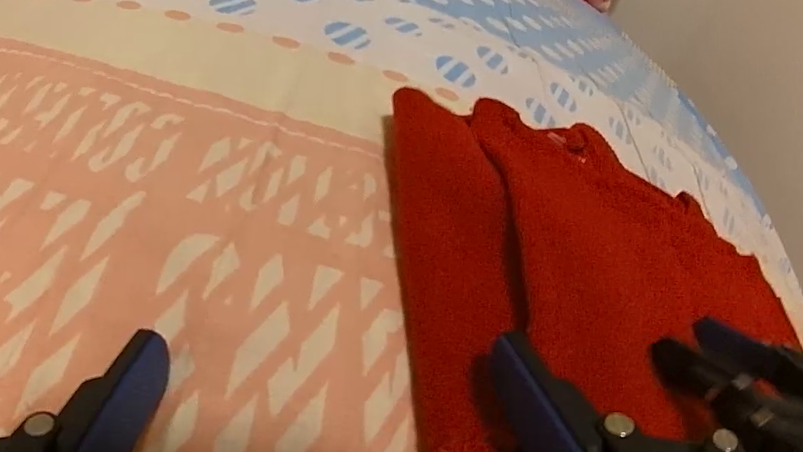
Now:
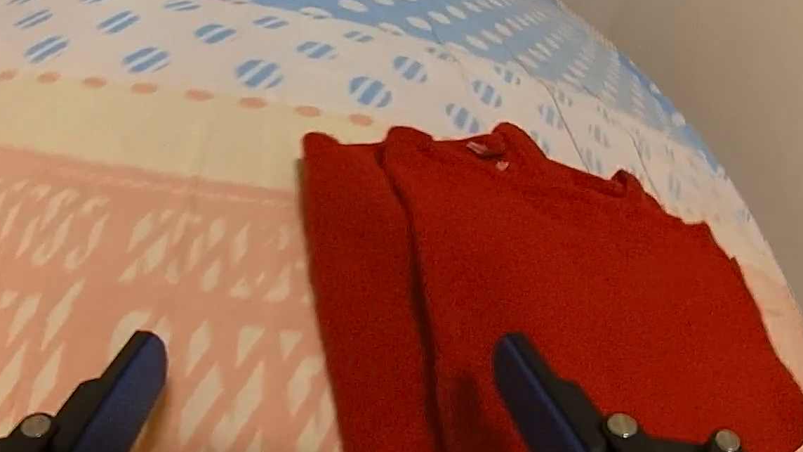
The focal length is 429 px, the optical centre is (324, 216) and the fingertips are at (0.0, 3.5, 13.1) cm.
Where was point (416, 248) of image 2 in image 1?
[510, 212]
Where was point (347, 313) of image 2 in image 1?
[435, 267]
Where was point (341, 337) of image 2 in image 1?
[426, 292]
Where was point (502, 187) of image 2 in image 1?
[581, 178]
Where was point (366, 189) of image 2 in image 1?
[457, 151]
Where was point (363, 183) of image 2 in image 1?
[455, 145]
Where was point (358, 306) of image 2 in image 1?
[446, 263]
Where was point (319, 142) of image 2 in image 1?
[413, 98]
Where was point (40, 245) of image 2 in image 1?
[100, 152]
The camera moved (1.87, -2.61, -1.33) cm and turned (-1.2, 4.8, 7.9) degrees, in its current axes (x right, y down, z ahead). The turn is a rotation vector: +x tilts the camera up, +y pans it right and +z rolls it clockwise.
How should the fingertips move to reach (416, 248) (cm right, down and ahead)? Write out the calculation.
Match in image 1: (510, 212)
Lens distortion: small
Corrected for the turn = (510, 212) rotated by (1.2, -4.8, -7.9) degrees = (466, 181)
Parallax in y = 181 - 248 = -67 px
Pixels from centre = 181 - 216 = -35 px
Depth = (focal length * move down - pixels from centre * move ahead) / parallax = (429 * (-2.61) - (-35) * (-1.33)) / (-67) = (-1119.69 - 46.55) / (-67) = -1166.24 / (-67) = 17.4 cm
Right of the camera = (x - centre x) * depth / focal length = (416 - 324) * 17.4 / 429 = 3.7 cm
Down from the camera = (y - centre y) * depth / focal length = (248 - 216) * 17.4 / 429 = 1.3 cm
Offset = (right, down, depth) - fingertips = (3.7, 1.3, 17.4) - (0.0, 3.5, 13.1) = (3.7, -2.2, 4.3) cm
Would the fingertips close on that exact spot? no
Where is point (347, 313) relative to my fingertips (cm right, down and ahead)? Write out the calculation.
Match in image 1: (435, 267)
Lens distortion: small
Corrected for the turn = (435, 267) rotated by (1.2, -4.8, -7.9) degrees = (402, 244)
Parallax in y = 244 - 313 = -69 px
Pixels from centre = 244 - 216 = 28 px
Depth = (focal length * move down - pixels from centre * move ahead) / parallax = (429 * (-2.61) - 28 * (-1.33)) / (-69) = (-1119.69 - (-37.24)) / (-69) = -1082.45 / (-69) = 15.7 cm
Right of the camera = (x - centre x) * depth / focal length = (347 - 324) * 15.7 / 429 = 0.8 cm
Down from the camera = (y - centre y) * depth / focal length = (313 - 216) * 15.7 / 429 = 3.5 cm
Offset = (right, down, depth) - fingertips = (0.8, 3.5, 15.7) - (0.0, 3.5, 13.1) = (0.8, 0.0, 2.6) cm
Would the fingertips close on that exact spot? no
